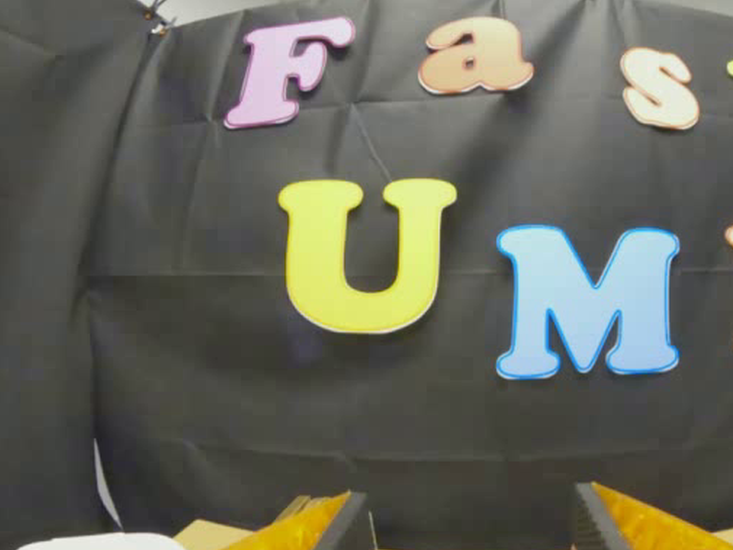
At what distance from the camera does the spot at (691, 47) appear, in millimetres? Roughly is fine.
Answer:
813 millimeters
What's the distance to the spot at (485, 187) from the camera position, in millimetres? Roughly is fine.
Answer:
898 millimeters
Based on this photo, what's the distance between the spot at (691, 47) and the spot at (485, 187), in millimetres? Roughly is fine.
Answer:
718 millimeters
